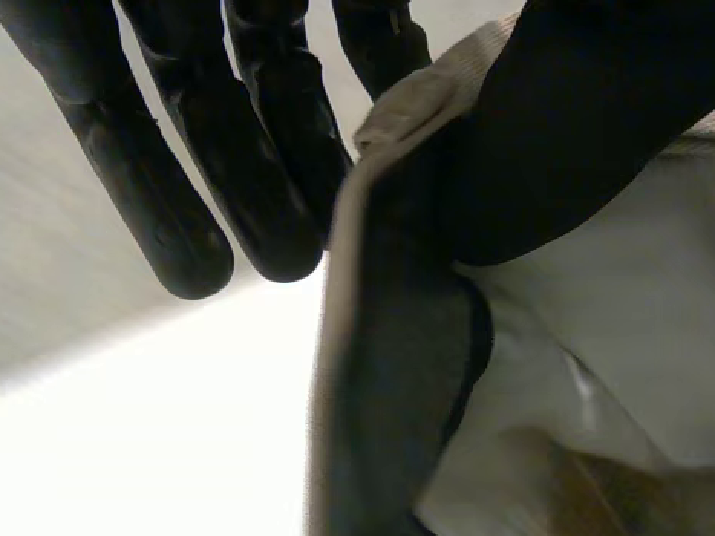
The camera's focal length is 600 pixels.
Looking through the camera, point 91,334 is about 0.681 meters away.
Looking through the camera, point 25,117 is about 0.621 meters away.
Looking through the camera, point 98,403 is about 0.506 meters away.
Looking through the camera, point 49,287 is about 0.656 meters away.
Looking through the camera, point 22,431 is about 0.500 meters away.
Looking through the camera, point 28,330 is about 0.652 meters away.
